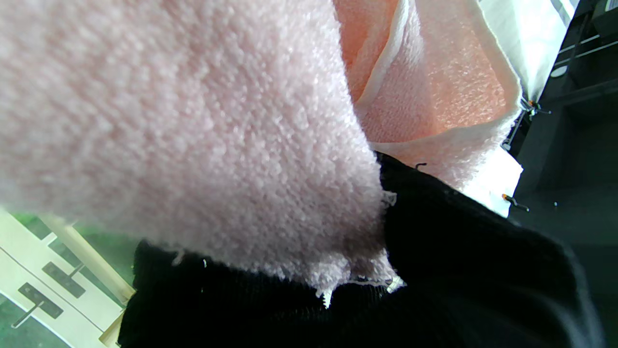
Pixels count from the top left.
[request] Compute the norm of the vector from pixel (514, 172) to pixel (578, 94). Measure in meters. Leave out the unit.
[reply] 3.26
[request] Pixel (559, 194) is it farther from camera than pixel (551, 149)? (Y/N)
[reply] N.
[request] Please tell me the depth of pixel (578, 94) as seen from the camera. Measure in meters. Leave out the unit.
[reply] 3.06
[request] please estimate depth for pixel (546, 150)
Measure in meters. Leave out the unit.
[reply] 2.85
